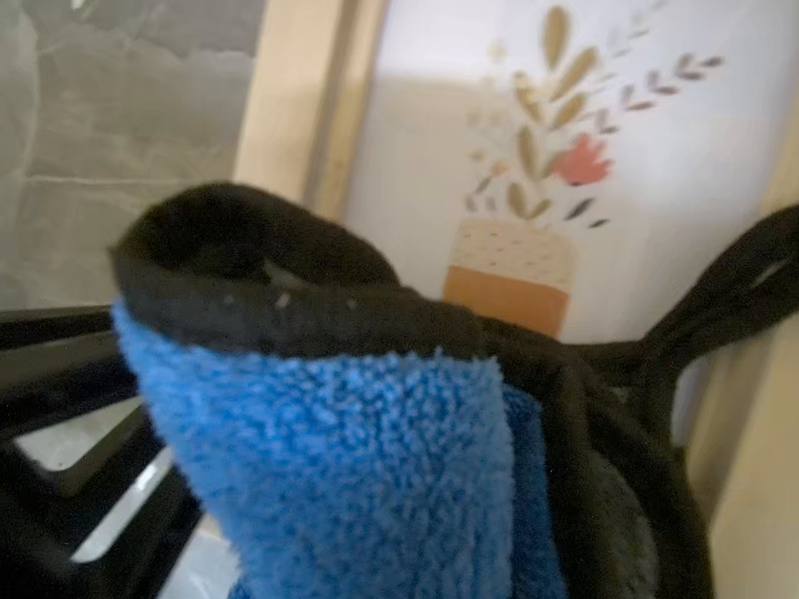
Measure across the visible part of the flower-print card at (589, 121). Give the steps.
True span: about 9.9 cm
Opposite edges: (375, 72), (773, 164)
Span in the image = sqrt((773 - 375)^2 + (164 - 72)^2) = 408 px
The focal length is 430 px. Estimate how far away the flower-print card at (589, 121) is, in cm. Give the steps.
Depth = focal length * true span / span in the image = 430 * 9.9 / 408 = 10.4 cm
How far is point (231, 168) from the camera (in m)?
0.132
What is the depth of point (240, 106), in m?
0.130
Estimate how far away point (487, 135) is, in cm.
11.1
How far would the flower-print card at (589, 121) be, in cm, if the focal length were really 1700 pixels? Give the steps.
Depth = focal length * true span / span in the image = 1700 * 9.9 / 408 = 41.2 cm
